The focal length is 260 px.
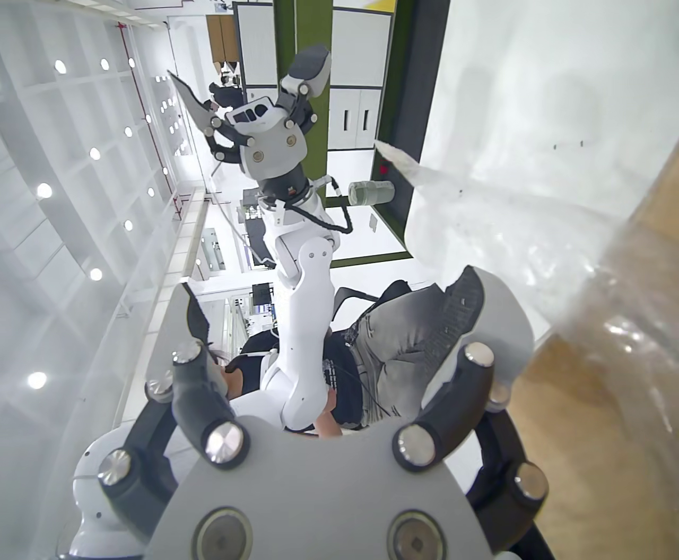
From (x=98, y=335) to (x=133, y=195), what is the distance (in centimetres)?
269.9

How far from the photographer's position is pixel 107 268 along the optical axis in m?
4.15

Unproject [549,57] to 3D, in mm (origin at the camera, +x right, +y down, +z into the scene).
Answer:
(184, -175, 184)

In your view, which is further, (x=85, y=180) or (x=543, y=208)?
(x=85, y=180)

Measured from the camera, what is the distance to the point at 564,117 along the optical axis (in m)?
0.18

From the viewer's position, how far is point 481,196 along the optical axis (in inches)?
11.11

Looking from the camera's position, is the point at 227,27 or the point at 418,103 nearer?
the point at 418,103

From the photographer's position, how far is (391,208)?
33.74 inches

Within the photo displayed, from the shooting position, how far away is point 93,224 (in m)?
3.92

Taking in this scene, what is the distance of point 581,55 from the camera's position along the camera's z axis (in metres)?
0.16

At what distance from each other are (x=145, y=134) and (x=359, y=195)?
21.763 ft

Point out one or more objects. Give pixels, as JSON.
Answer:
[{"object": "box", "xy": [611, 413]}]

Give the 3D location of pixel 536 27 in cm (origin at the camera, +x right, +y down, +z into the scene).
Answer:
(17.9, -20.6, 18.7)

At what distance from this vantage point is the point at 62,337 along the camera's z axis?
3282mm

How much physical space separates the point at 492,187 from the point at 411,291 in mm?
496

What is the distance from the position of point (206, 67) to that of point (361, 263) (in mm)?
5998

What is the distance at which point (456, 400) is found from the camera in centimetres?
6.1

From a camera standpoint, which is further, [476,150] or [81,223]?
[81,223]
